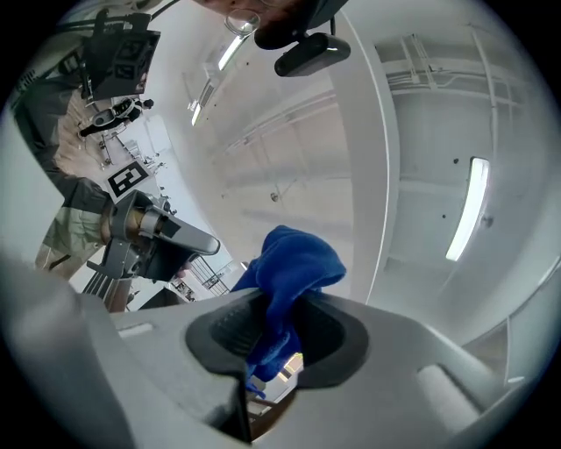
Along the camera's viewing axis, the point at column 348, row 274 is 10.2 ft out.
Measured from the camera, the point at column 338, row 286 is 11.7 ft away.
The distance from the point at column 348, row 274 to the point at column 338, row 286 is 2.3 ft.
